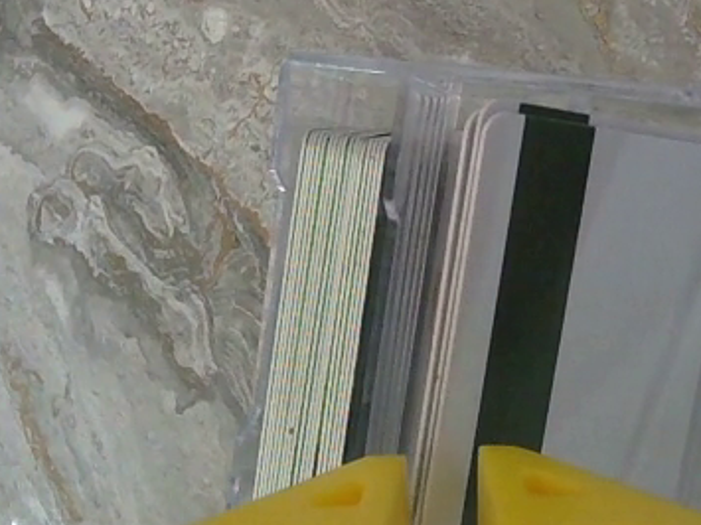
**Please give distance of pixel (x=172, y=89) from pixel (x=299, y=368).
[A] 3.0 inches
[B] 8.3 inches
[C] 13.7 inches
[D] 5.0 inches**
[D] 5.0 inches

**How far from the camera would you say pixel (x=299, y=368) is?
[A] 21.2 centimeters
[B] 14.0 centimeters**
[B] 14.0 centimeters

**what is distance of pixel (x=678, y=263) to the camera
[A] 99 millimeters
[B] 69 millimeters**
[A] 99 millimeters

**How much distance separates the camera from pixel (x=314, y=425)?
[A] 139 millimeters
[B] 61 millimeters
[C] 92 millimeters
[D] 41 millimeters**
[A] 139 millimeters

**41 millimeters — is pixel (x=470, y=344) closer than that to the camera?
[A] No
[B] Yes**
[A] No

